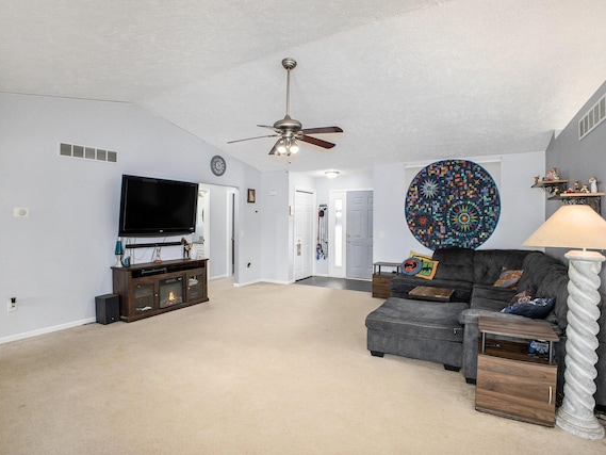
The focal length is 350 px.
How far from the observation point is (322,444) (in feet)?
6.82

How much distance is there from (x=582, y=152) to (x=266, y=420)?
144 inches

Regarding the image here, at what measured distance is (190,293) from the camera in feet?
17.9

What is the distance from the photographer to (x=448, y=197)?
5894 millimetres

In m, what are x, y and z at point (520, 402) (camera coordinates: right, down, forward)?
(1.44, 1.15, 2.35)

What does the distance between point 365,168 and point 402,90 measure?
3000mm

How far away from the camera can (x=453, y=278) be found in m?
5.38

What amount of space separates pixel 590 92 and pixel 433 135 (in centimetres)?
193

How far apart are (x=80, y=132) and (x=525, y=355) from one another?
5184 millimetres

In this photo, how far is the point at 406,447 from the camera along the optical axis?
2067 mm

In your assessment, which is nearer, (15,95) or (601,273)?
(601,273)

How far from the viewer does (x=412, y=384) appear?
2879mm

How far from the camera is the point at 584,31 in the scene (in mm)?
2703

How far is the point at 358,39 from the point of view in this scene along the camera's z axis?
3259mm

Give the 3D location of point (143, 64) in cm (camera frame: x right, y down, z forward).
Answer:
(-156, -160, 344)

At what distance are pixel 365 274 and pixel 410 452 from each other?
589 centimetres

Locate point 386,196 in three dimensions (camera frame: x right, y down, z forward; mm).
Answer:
(1508, -562, 6439)

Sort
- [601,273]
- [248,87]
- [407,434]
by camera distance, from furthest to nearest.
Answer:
[248,87]
[601,273]
[407,434]

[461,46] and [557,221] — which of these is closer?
[557,221]

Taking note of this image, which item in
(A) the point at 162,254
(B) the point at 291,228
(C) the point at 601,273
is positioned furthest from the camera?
(B) the point at 291,228

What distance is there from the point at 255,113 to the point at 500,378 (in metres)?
4.07

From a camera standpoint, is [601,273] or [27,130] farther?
[27,130]

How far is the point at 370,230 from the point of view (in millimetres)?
7739
